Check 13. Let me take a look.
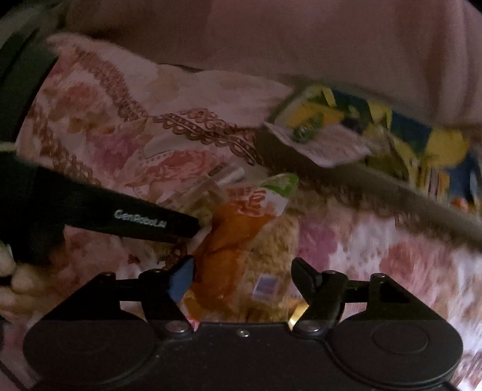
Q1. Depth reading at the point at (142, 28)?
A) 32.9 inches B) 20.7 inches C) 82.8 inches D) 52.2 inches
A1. B) 20.7 inches

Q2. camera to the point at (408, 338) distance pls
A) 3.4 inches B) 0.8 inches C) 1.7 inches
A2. C) 1.7 inches

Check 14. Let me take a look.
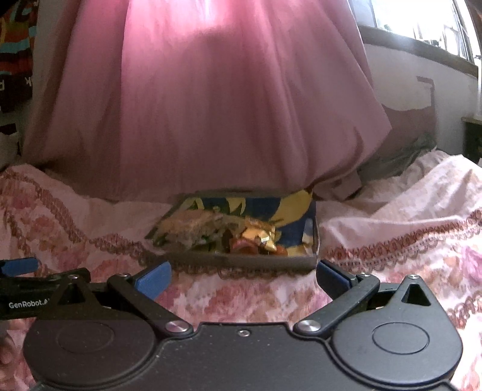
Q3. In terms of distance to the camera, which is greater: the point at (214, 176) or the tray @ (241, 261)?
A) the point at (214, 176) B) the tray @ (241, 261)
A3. A) the point at (214, 176)

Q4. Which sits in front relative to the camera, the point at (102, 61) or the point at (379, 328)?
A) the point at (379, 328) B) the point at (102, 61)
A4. A) the point at (379, 328)

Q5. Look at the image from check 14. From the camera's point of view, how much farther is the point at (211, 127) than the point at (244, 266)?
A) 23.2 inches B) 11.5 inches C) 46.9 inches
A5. B) 11.5 inches

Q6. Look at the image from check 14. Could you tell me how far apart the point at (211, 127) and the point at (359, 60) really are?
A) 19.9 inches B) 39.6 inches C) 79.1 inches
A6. A) 19.9 inches

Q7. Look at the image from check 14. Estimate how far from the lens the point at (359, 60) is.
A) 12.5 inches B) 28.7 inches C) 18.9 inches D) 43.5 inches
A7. C) 18.9 inches

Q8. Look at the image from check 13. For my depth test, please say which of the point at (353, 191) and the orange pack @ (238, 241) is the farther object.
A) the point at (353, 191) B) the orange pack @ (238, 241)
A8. A) the point at (353, 191)

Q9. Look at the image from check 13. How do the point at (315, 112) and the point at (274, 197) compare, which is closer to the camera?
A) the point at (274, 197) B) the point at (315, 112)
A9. A) the point at (274, 197)

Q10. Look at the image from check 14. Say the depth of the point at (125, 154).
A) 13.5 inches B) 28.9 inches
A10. B) 28.9 inches

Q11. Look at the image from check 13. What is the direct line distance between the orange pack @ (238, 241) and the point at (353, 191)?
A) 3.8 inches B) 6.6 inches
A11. B) 6.6 inches

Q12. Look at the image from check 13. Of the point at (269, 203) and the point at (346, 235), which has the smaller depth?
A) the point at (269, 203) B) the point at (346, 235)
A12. A) the point at (269, 203)

